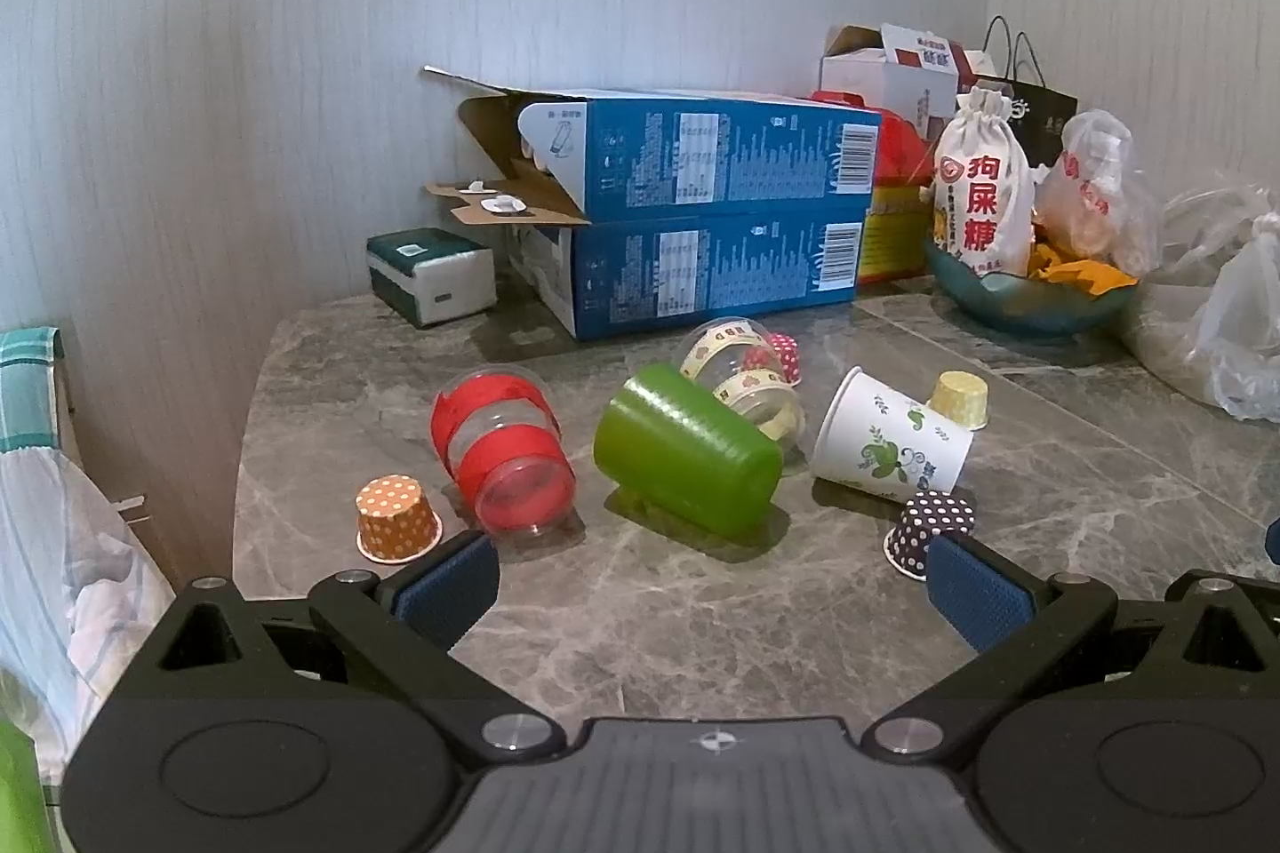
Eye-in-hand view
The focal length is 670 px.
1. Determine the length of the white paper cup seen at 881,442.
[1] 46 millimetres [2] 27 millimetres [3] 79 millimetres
[3] 79 millimetres
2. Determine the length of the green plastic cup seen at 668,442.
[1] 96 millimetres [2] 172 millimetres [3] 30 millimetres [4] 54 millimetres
[1] 96 millimetres
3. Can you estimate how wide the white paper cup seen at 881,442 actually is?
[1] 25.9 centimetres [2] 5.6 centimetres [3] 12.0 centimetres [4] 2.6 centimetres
[2] 5.6 centimetres
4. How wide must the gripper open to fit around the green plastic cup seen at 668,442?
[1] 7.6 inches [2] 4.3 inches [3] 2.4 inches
[3] 2.4 inches
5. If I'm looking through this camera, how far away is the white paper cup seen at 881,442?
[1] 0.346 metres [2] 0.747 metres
[1] 0.346 metres
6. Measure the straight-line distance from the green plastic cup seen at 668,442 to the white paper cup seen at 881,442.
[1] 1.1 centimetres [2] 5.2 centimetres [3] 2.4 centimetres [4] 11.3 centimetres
[4] 11.3 centimetres
